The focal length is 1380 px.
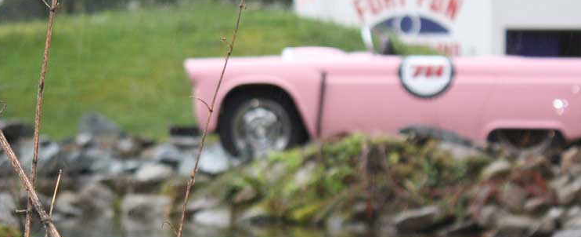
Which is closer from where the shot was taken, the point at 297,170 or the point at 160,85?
the point at 297,170

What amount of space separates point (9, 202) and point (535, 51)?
14269 millimetres

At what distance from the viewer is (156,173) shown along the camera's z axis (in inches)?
585

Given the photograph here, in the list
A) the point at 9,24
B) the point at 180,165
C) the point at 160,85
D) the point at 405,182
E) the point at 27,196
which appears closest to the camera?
the point at 27,196

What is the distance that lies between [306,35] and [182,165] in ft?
22.3

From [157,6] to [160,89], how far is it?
26.1ft

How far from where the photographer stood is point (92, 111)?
20.2 m

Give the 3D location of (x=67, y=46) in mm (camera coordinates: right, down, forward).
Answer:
(-3766, -1219, 23243)

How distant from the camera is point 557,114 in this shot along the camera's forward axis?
1368cm

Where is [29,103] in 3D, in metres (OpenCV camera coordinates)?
(-3.96, -0.23, 20.80)

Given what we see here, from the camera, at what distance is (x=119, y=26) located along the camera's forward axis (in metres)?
24.5

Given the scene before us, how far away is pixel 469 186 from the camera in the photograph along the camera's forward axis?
41.1 ft

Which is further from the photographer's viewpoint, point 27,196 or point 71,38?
point 71,38

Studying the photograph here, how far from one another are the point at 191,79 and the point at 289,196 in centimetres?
153

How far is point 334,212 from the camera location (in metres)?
12.9

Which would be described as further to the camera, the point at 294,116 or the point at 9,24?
the point at 9,24

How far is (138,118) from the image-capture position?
19.7 metres

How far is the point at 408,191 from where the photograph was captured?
12.7m

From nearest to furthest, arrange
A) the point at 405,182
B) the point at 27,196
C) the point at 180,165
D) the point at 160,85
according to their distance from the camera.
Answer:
the point at 27,196, the point at 405,182, the point at 180,165, the point at 160,85

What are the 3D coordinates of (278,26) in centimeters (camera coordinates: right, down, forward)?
(-20, -151, 2287)

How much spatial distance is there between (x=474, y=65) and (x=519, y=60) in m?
0.43

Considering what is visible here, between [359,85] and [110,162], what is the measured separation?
3.42m

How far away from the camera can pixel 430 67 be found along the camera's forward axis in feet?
45.4
